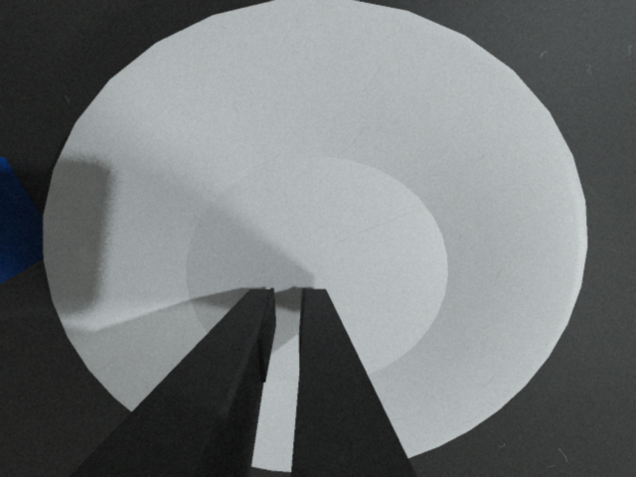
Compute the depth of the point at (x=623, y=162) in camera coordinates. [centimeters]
10.6

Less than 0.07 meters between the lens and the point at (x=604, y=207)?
no

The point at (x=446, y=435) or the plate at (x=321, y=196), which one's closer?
plate at (x=321, y=196)

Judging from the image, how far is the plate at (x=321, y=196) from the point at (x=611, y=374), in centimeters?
15.9

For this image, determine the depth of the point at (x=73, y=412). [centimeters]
15.0

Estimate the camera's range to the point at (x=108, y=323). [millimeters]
111

